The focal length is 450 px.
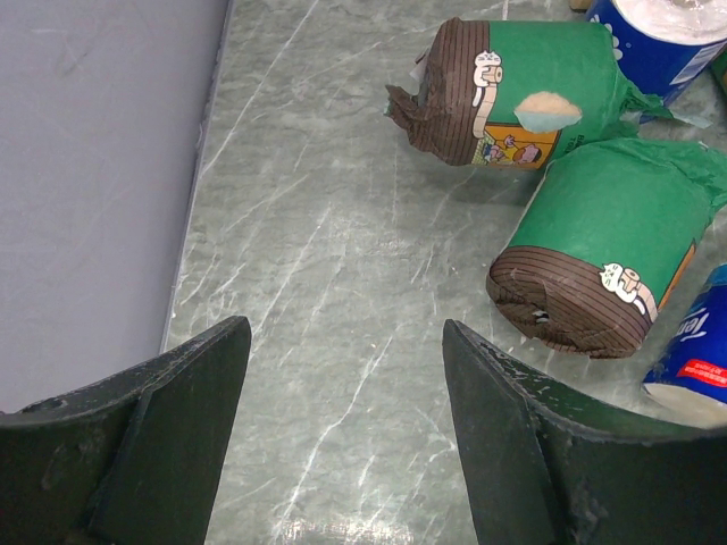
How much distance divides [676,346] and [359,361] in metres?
0.238

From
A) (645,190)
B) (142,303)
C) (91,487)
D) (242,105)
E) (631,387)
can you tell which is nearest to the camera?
(91,487)

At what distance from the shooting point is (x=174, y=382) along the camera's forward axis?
0.309 feet

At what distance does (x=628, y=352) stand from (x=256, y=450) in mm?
295

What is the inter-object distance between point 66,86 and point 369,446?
1.132ft

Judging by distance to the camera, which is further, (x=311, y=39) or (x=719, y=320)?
(x=311, y=39)

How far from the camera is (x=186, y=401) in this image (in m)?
0.101

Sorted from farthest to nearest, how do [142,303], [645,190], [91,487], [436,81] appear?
[142,303], [436,81], [645,190], [91,487]

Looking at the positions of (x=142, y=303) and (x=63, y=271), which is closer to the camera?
(x=63, y=271)

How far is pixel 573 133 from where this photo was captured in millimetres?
323

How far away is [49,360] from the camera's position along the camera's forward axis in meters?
0.302

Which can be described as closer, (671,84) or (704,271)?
(671,84)

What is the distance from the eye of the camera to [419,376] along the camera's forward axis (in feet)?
1.235

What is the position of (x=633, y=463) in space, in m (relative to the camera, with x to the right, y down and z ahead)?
(0.031, 0.021, 0.050)

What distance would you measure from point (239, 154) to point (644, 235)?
0.348 m

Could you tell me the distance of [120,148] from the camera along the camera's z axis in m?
0.348

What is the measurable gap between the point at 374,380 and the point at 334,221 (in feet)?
0.481

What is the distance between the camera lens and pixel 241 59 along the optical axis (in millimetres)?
453

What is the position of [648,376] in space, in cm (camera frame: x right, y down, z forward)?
(21.7, 7.6, 33.4)

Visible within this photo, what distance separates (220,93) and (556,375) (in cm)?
41.2

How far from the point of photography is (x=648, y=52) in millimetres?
322

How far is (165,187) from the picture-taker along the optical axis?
1.327 feet

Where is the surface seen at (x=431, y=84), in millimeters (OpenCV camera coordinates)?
(53, -146, 338)
